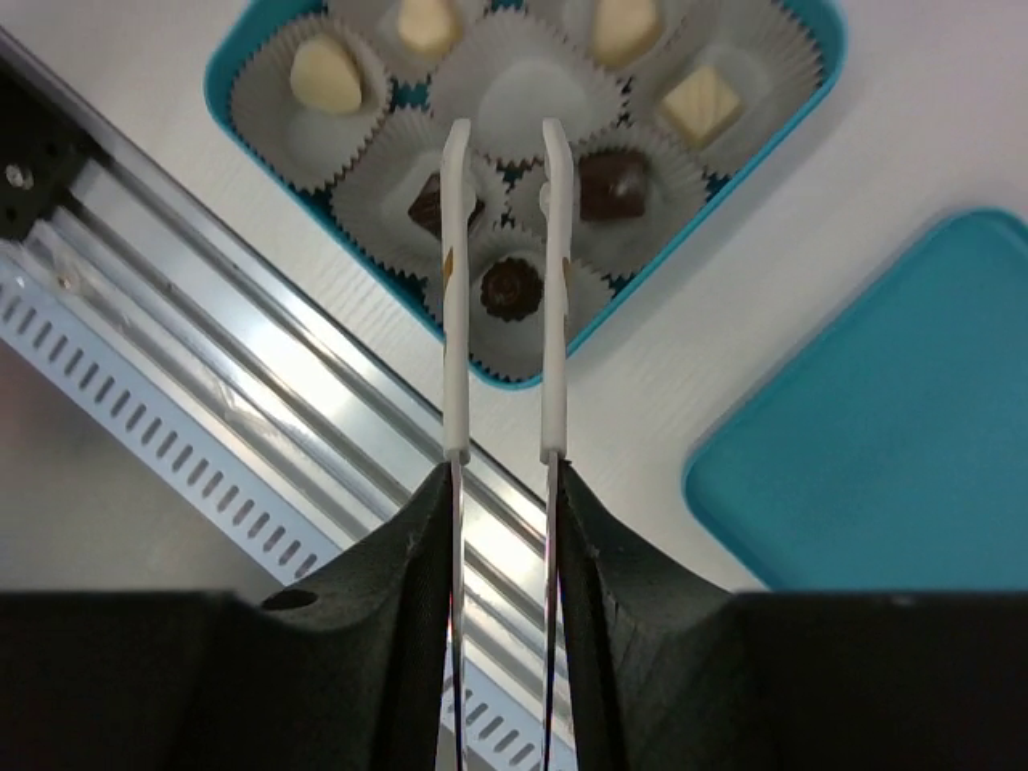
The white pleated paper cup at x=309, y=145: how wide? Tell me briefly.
Width-wise, the white pleated paper cup at x=309, y=145 comes in at 0.066 m.
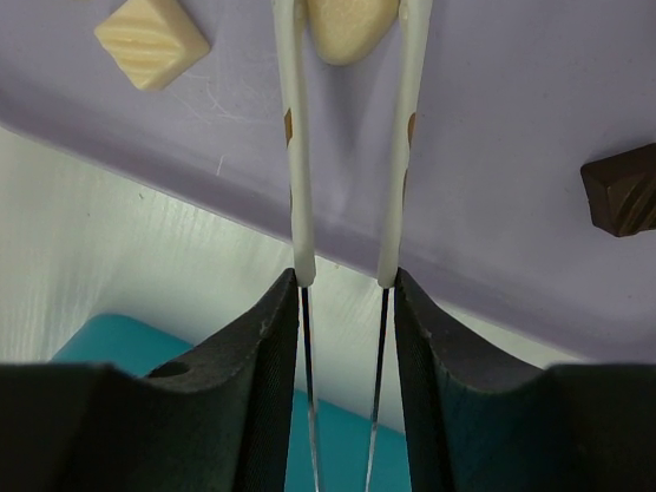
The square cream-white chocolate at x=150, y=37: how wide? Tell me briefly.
Width-wise, the square cream-white chocolate at x=150, y=37 comes in at 0.028 m.
